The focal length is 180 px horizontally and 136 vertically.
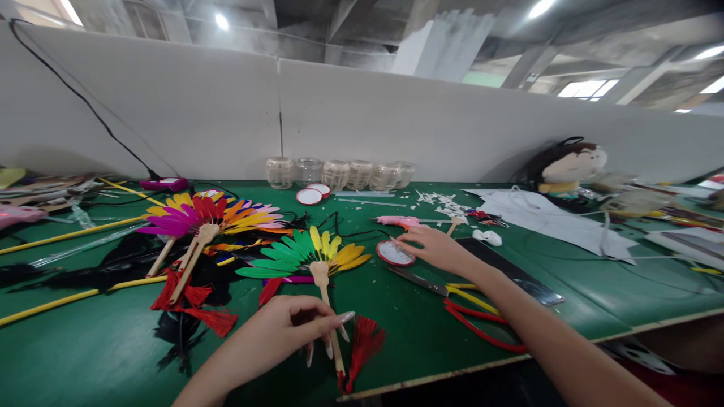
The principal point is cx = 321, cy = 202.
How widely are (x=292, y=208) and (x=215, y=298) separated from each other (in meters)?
0.280

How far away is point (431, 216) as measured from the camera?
0.497 metres

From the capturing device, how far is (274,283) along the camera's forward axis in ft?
0.869

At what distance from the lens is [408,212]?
1.672 ft

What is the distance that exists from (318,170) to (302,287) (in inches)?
16.58

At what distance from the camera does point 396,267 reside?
0.315 m

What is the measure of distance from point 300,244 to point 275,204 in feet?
0.650

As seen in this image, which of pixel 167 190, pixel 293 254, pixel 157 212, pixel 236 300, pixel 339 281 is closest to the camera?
pixel 236 300

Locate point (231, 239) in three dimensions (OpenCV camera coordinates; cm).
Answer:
(-17.9, 9.6, 35.2)

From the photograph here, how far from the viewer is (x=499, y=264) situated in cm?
34.3

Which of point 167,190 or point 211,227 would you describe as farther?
point 167,190

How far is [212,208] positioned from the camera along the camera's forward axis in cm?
37.1

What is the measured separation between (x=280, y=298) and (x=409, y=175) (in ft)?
1.989

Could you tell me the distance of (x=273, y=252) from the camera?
0.315 meters

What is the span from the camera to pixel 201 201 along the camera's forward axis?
380 millimetres

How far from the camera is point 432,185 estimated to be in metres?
0.738

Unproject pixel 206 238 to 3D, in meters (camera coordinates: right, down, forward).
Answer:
(-0.202, 0.081, 0.312)

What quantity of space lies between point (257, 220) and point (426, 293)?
1.143ft

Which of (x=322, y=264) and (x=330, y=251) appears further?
(x=330, y=251)

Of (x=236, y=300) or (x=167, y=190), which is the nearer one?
(x=236, y=300)

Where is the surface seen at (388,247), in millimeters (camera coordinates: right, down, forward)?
(137, 118, 360)

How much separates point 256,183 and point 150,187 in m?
0.275

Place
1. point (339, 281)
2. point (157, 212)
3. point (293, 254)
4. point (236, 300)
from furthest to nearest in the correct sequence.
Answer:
point (157, 212) > point (293, 254) > point (339, 281) > point (236, 300)
